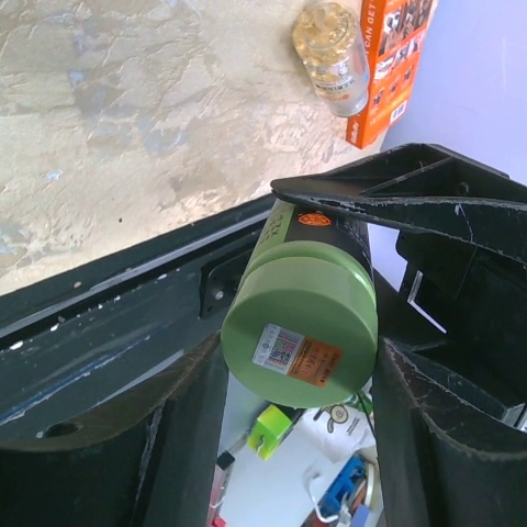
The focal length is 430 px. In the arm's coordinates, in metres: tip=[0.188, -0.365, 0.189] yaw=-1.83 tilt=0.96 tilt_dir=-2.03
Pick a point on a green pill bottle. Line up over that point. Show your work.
Green pill bottle: pixel (300, 324)
Where the gripper would land: (5, 135)
Gap right in the picture ≈ -0.004 m
Gap up in the picture ≈ 0.023 m, after correcting for the viewing angle (in raw pixels, the point is below the landing spot)
Picture right, in the arm's axes = (cos(yaw), sin(yaw)) = (cos(-1.83), sin(-1.83)) = (-0.256, -0.967)
Picture up, in the arm's axes = (-sin(yaw), cos(yaw)) = (0.967, -0.256)
Move = gap right × picture right + gap up × picture up = -0.004 × (-0.256, -0.967) + 0.023 × (0.967, -0.256) = (0.023, -0.002) m
Target = tip + move = (0.188, -0.365) + (0.023, -0.002) = (0.211, -0.367) m
Length of the move = √(0.023² + (-0.002)²) = 0.023 m
Lined up before the move (within 0.02 m)? 0.023 ≥ 0.02, so no
